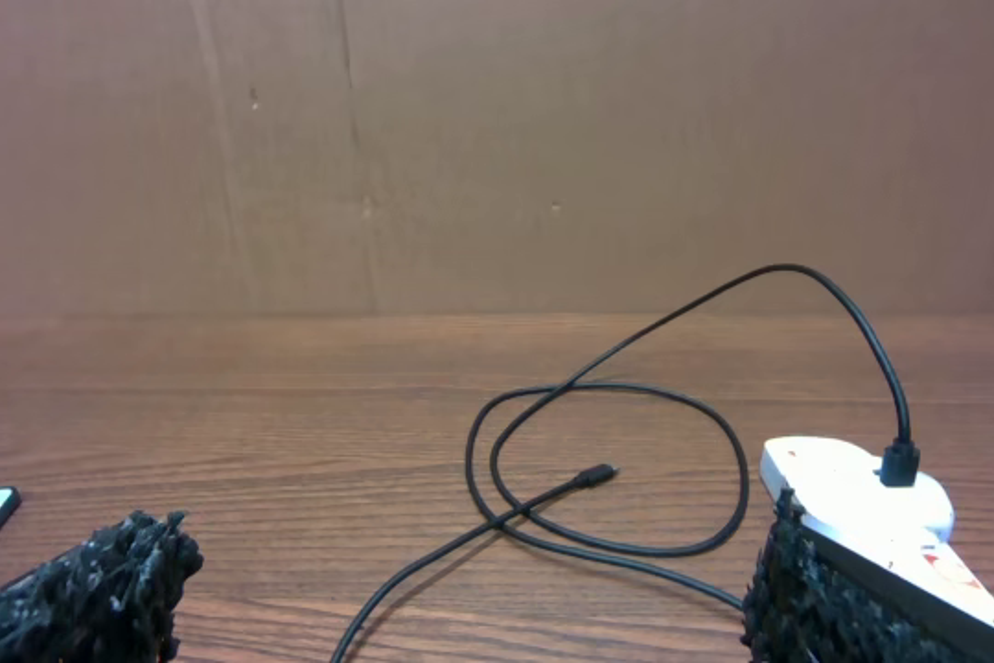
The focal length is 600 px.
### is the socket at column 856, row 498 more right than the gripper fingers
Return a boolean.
true

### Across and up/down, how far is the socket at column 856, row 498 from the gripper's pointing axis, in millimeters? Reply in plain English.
Move the gripper 184 millimetres to the right and 122 millimetres down.

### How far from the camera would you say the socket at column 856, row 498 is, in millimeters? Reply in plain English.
Looks like 286 millimetres.

